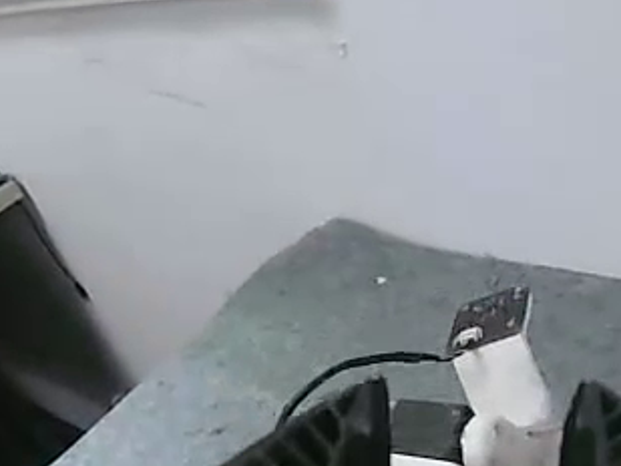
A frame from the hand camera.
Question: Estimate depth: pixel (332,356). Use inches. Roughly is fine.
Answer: About 26 in

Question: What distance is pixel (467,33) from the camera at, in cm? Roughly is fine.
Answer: About 55 cm

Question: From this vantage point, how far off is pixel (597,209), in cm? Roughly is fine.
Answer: About 57 cm

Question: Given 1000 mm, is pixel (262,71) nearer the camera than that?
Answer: Yes

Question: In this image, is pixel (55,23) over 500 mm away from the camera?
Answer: Yes

